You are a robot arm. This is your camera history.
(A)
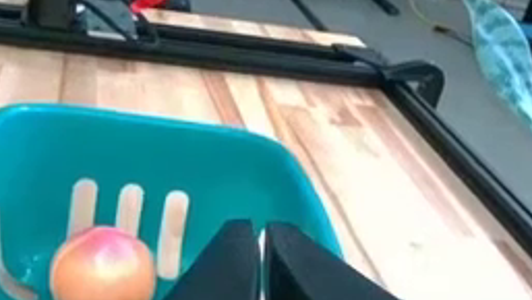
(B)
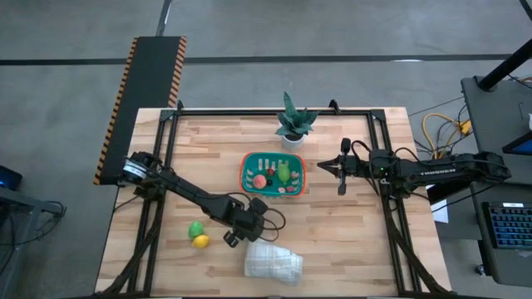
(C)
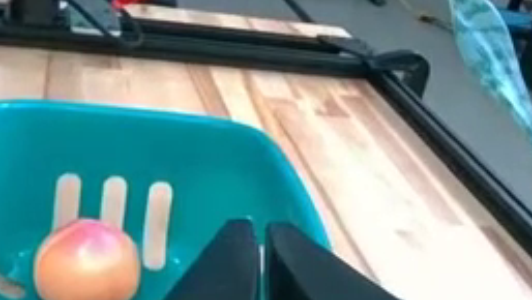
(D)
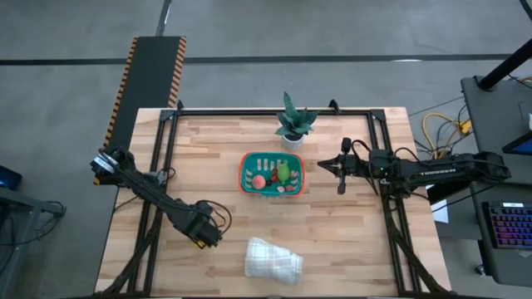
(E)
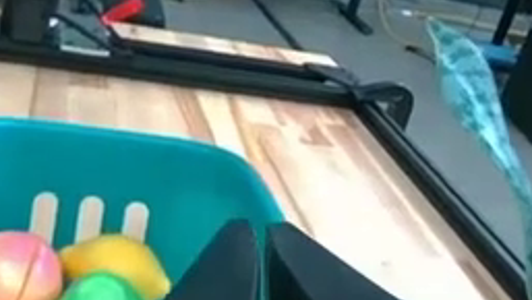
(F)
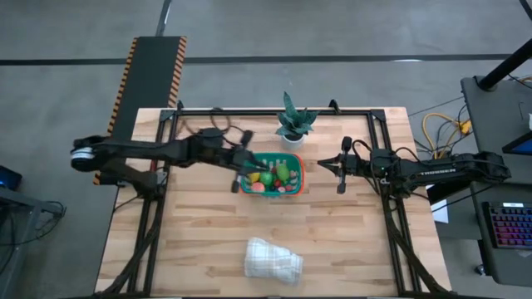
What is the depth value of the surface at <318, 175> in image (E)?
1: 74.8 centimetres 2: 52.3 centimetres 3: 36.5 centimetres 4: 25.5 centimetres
1
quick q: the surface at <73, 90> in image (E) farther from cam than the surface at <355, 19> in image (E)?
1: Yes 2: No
2
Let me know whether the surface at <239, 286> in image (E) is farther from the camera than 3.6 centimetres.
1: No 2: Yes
2
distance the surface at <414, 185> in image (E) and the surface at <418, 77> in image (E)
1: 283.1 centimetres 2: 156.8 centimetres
1
